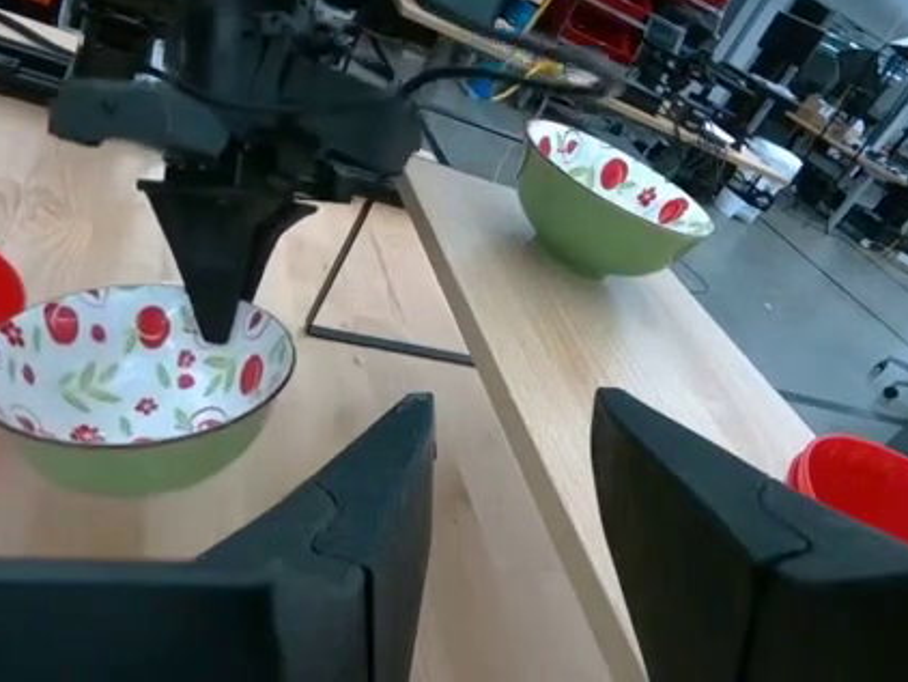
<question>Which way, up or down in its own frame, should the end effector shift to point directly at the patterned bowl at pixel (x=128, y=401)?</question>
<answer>To aim directly at the patterned bowl at pixel (x=128, y=401), the end effector must shift, in its own frame, down.</answer>
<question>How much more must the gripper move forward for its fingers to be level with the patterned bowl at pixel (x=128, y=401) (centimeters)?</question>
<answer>Along the tool axis, the patterned bowl at pixel (x=128, y=401) sits beyond the tool tip by 16.8cm.</answer>
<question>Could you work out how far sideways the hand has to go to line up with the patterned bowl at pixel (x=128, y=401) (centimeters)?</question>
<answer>Laterally, the patterned bowl at pixel (x=128, y=401) lies away from the gripper tips by 14.7cm left.</answer>
